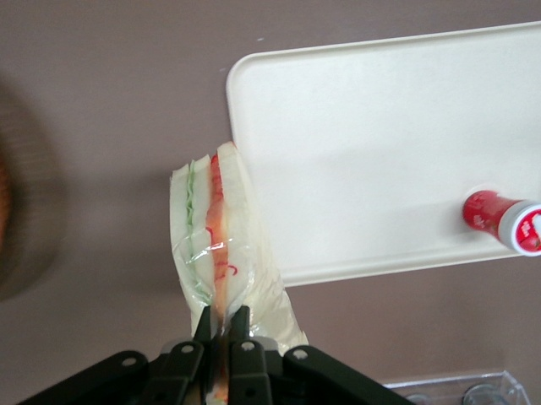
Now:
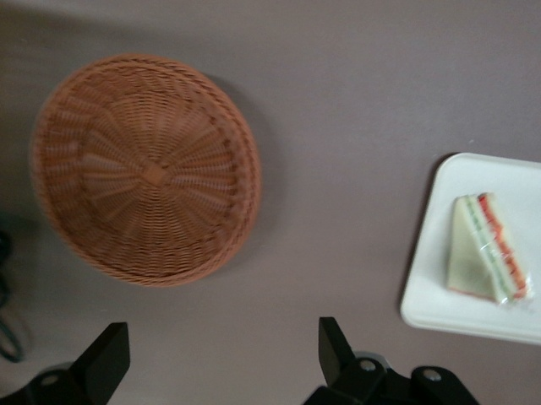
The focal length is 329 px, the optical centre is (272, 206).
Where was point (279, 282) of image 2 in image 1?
[101, 279]
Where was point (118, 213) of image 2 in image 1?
out of view
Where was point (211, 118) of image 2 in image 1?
out of view
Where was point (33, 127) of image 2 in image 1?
out of view
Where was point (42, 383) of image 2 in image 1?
on the gripper
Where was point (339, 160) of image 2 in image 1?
[108, 112]
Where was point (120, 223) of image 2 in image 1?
out of view
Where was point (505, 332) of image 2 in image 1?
[388, 266]
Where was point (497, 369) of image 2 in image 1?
[396, 312]
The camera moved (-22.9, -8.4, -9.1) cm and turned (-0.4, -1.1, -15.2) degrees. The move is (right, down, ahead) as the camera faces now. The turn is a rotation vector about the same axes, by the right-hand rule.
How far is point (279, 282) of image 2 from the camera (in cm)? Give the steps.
In image 1: (101, 279)
Lens distortion: small
Without the rotation = (101, 279) rotated by (0.4, 1.1, 15.2) degrees = (96, 230)
Parallax in x = 96 - 279 = -183 px
Pixels from centre = 96 - 272 = -176 px
Depth = (focal length * move right - pixels from centre * move ahead) / parallax = (329 * (-22.9) - (-176) * (-9.1)) / (-183) = (-7534.1 - 1601.6) / (-183) = -9135.7 / (-183) = 49.9 cm
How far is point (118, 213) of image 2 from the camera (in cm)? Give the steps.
In image 1: out of view, so can't triangulate
Depth by eye: about 46.4 cm
